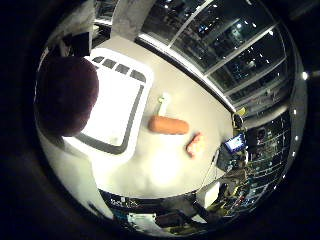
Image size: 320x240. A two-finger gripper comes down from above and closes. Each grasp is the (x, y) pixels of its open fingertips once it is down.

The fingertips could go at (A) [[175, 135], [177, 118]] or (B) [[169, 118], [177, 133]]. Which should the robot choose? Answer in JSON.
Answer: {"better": "A", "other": "slips"}

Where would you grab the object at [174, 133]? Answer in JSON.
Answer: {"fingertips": [[170, 135], [171, 116]]}

